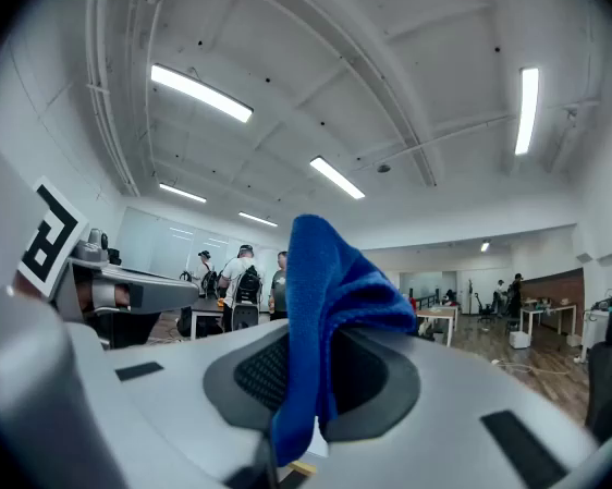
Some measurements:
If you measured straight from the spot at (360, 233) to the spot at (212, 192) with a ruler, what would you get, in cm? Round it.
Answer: Somewhere around 469 cm.
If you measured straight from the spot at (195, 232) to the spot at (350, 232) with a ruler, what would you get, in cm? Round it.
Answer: Somewhere around 463 cm.
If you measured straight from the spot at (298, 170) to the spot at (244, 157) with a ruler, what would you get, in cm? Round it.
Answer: Somewhere around 131 cm.
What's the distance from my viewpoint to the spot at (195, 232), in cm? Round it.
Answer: 461 cm or so.
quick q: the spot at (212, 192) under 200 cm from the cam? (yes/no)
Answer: No
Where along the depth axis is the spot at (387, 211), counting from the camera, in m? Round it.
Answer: That's 3.61 m.
